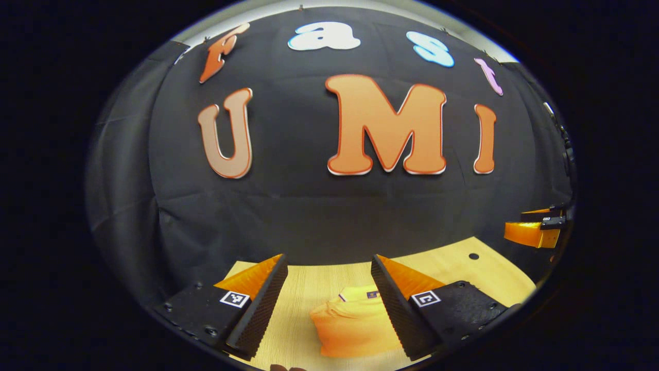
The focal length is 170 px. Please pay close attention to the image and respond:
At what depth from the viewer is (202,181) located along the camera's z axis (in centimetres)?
49.5

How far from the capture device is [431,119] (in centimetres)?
36.9

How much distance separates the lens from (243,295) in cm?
6.8

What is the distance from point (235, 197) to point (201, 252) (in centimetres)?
36.3

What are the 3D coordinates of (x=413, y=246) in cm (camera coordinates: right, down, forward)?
(32.7, 24.7, 55.2)

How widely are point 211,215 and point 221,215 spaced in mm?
47

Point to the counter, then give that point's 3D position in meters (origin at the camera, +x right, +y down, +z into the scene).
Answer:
(453, 265), at (0.480, 0.331, 0.438)

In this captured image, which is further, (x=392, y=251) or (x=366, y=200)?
(x=392, y=251)

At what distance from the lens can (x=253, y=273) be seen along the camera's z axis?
10.3 cm

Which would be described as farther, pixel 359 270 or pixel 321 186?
pixel 359 270

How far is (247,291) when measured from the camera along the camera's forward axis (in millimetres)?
77

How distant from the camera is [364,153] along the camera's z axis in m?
0.428

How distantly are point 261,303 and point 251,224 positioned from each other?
1.744 ft

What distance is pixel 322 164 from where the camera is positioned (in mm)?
453

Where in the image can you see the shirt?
(350, 324)

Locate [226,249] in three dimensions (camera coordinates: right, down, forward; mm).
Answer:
(-436, 282, 557)

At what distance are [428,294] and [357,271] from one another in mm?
548

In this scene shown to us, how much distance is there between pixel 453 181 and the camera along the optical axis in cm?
43.2

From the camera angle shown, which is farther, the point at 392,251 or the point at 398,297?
the point at 392,251
